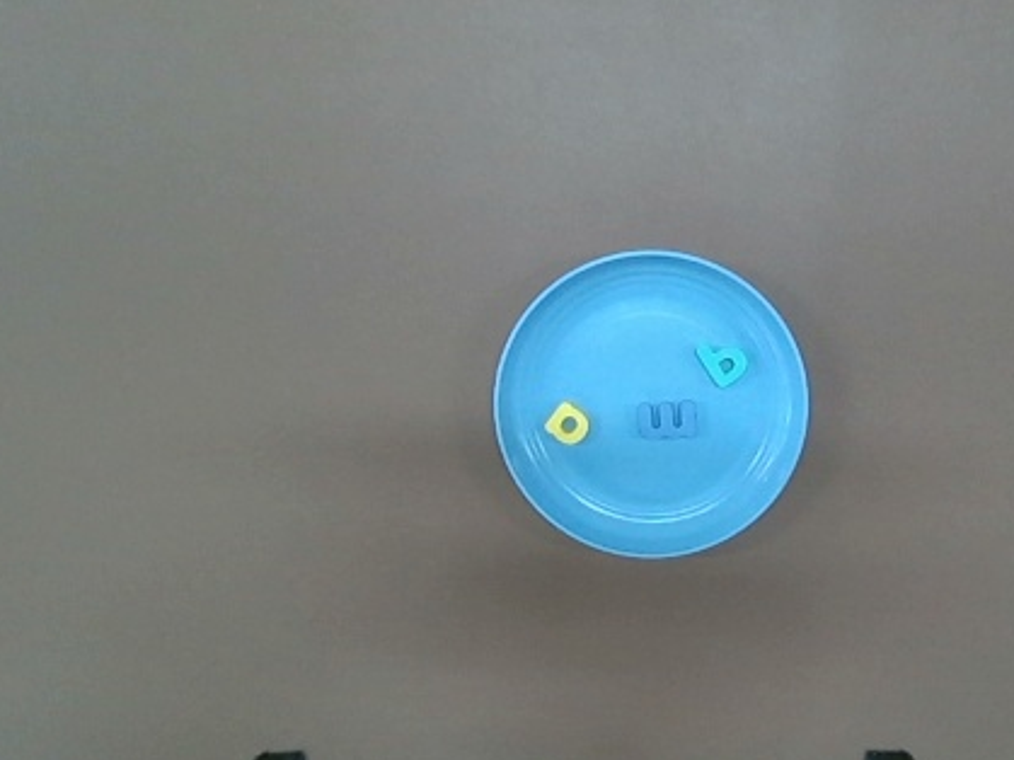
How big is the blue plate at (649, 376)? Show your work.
Actual size ≈ 19.7 cm
Edges: (494, 404), (807, 404)
Size in pixels = 807 - 494 = 313 px
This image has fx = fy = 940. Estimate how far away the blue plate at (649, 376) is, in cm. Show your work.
Distance from the camera = focal length * actual size / size in pixels = 940 * 19.7 / 313 = 59.2 cm
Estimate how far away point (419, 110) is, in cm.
58.2
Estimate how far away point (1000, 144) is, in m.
0.58
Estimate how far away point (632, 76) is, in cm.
57.7
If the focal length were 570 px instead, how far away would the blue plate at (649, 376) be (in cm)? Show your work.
Distance from the camera = focal length * actual size / size in pixels = 570 * 19.7 / 313 = 35.9 cm
